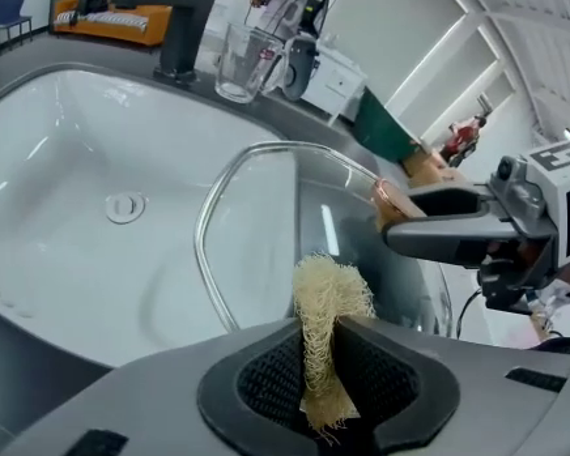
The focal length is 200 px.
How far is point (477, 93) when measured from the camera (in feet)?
6.49

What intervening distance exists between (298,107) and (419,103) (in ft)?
6.80

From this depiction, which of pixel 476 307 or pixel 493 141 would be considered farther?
pixel 493 141

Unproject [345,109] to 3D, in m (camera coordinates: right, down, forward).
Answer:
(0.835, -1.742, 2.524)

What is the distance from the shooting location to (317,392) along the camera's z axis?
91mm

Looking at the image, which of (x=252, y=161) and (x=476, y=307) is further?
(x=476, y=307)

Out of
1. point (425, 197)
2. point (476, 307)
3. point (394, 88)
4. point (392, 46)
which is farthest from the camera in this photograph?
point (394, 88)

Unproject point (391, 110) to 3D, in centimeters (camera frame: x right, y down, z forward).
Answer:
(167.3, -194.0, 263.5)

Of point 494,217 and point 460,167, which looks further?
point 460,167

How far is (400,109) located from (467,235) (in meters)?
3.56

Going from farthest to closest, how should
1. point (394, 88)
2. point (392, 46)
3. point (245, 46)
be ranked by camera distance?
point (394, 88), point (392, 46), point (245, 46)

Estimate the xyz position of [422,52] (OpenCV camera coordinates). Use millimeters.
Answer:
(1885, -2584, 1849)

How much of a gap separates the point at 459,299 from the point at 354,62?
3.07m

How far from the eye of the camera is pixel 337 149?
1.051 ft

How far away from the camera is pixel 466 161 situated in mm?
3031

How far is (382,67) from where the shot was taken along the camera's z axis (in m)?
2.16

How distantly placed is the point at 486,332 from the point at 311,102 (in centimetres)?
272.4

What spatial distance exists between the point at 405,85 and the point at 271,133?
3424 mm

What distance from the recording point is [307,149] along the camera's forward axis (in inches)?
10.01

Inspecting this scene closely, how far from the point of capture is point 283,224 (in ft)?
0.57

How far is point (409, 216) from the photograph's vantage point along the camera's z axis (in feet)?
0.45

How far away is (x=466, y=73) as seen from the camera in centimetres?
186.2

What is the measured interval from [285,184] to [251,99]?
0.608 feet
